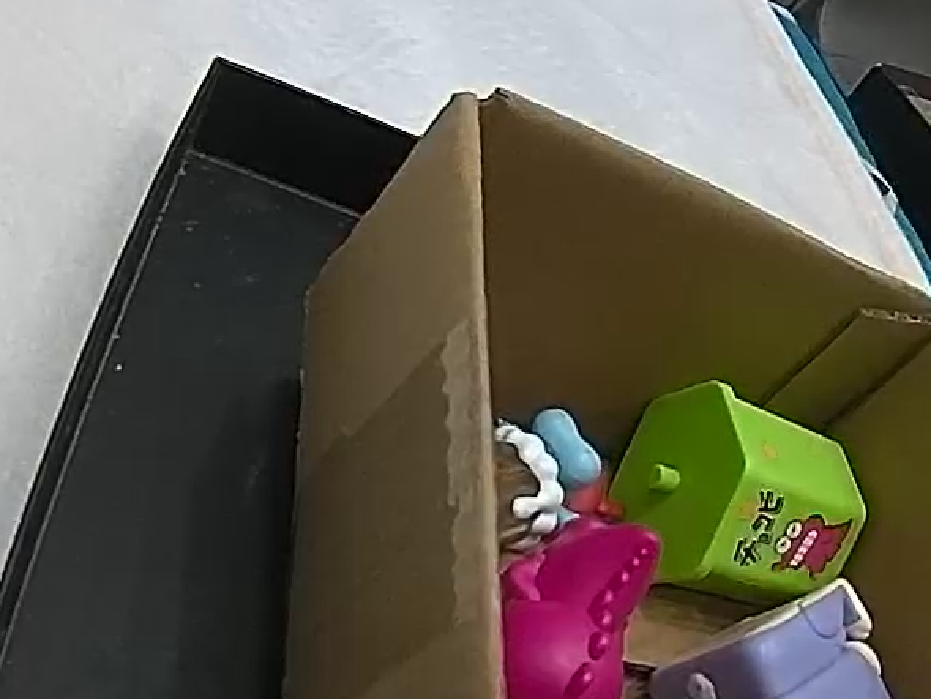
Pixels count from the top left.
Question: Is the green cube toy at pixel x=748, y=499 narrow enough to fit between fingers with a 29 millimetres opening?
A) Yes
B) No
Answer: B

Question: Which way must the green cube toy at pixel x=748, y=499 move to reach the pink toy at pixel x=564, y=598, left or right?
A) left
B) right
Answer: A

